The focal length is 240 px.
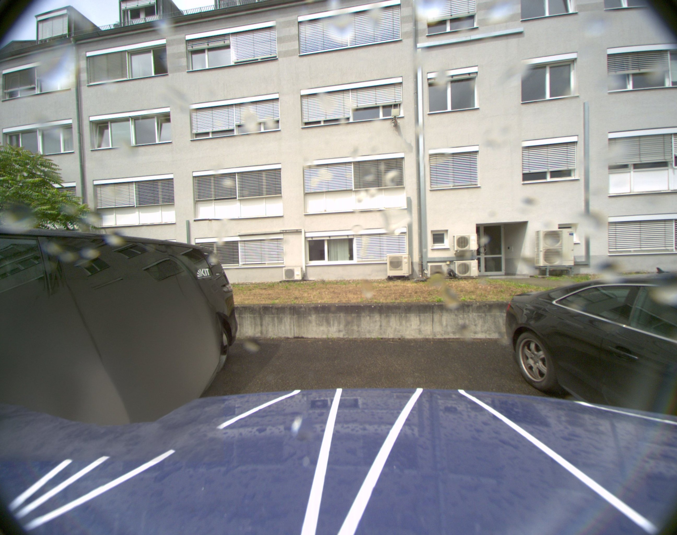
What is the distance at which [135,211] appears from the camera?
11.4 m

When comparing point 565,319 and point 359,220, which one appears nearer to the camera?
point 565,319

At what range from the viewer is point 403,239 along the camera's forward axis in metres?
9.80

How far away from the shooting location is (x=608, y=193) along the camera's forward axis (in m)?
8.72

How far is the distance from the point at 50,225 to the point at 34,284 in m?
9.94

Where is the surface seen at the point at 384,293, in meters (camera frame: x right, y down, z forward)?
(1.31, 0.69, 6.99)

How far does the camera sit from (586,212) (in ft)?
28.9

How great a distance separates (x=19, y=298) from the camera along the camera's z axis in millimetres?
1590

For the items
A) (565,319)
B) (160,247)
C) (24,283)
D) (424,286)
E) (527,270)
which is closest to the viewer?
(24,283)

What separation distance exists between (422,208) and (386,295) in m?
4.75

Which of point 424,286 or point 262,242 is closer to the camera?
point 424,286

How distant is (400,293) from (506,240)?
24.0ft

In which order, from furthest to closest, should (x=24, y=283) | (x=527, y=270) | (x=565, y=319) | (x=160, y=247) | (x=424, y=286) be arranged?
(x=160, y=247)
(x=527, y=270)
(x=424, y=286)
(x=565, y=319)
(x=24, y=283)

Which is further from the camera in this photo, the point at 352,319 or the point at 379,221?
the point at 379,221

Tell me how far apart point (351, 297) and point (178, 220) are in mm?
9425

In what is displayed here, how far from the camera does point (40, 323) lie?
1.59 metres

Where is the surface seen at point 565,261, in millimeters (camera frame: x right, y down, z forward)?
(8041, -324, 8462)

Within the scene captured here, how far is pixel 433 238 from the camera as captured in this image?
384 inches

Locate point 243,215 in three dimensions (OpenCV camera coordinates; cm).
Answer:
(-435, -247, 1074)

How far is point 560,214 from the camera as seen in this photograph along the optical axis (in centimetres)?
895

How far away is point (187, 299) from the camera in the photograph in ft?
9.77

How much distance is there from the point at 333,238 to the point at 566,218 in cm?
888

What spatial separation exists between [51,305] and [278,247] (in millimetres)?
7879
